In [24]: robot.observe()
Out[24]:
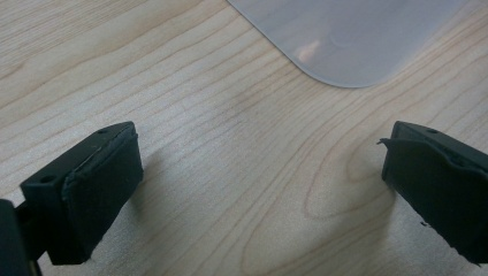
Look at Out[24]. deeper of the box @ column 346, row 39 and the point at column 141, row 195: the box @ column 346, row 39
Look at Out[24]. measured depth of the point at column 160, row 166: 98 mm
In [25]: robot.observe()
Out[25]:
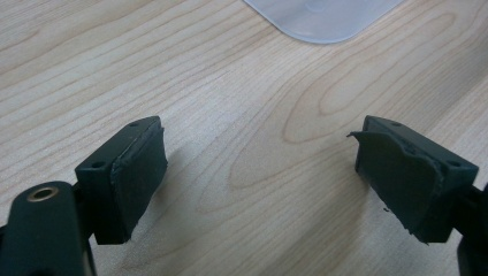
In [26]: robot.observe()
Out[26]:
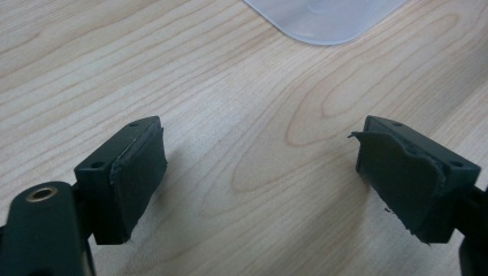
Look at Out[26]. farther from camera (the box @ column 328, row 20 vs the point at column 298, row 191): the box @ column 328, row 20
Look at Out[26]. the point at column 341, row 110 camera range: 114 mm
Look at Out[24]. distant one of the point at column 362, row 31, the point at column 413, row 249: the point at column 362, row 31
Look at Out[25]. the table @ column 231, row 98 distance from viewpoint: 116 mm
